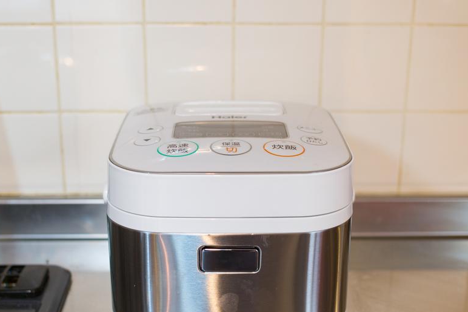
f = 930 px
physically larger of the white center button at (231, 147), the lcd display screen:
lcd display screen
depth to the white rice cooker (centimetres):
87
